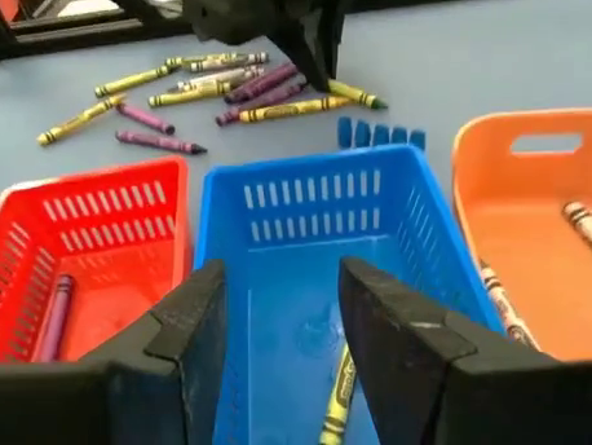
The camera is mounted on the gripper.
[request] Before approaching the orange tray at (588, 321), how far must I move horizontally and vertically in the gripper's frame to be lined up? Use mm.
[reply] 149 mm to the right, 59 mm down
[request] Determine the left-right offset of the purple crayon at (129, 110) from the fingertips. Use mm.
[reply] 116 mm to the left
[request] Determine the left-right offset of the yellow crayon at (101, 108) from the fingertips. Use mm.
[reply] 145 mm to the left
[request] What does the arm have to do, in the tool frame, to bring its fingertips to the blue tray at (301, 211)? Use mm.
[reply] 23 mm to the right, 28 mm down, 129 mm forward
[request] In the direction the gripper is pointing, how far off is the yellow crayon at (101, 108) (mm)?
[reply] 311 mm
